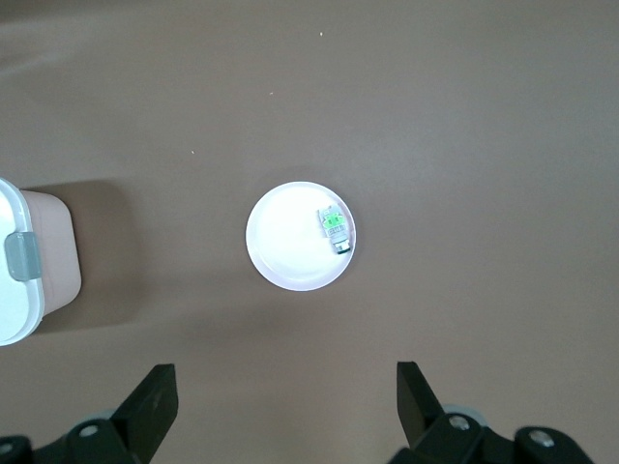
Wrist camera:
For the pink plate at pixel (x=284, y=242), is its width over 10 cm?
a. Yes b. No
a
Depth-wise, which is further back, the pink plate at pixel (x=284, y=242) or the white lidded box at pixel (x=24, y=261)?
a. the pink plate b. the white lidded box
a
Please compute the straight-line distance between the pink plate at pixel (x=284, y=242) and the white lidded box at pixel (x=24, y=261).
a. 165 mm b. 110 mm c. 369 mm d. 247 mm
c
